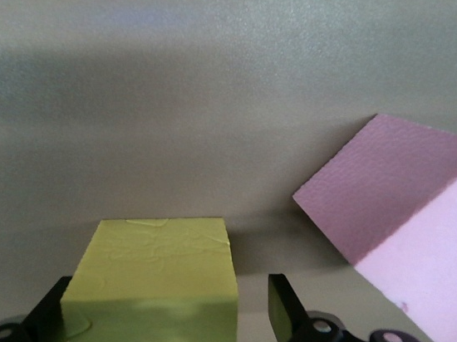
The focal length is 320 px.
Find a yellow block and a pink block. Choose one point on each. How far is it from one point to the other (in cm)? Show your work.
Yellow block: at (152, 293), depth ≈ 11.3 cm
Pink block: at (382, 200), depth ≈ 11.9 cm
Difference across the image ≈ 9.0 cm
Depth difference = 11.9 - 11.3 = 0.6 cm
Total distance = √(difference across the image² + depth difference²) = √(9.0² + 0.6²) = 9.0 cm
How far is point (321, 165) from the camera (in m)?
0.162
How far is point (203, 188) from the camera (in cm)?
16.2
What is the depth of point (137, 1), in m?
0.133
